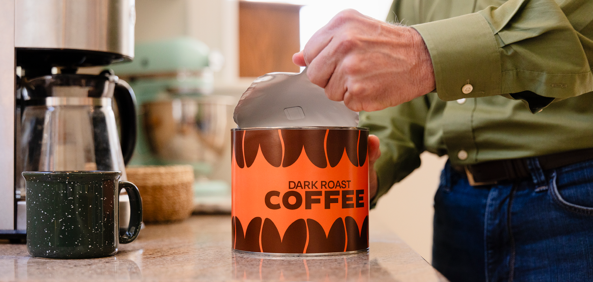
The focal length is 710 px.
the coffee can depth from viewpoint ... 67 centimetres
depth of the carafe lid seen at (68, 87) ... 80 centimetres
nearer the camera, the green speckled enamel mug or the glass carafe ... the green speckled enamel mug
spatial distance the green speckled enamel mug seen at (78, 214) to the glass carafe seen at (76, 124) ... 17 centimetres
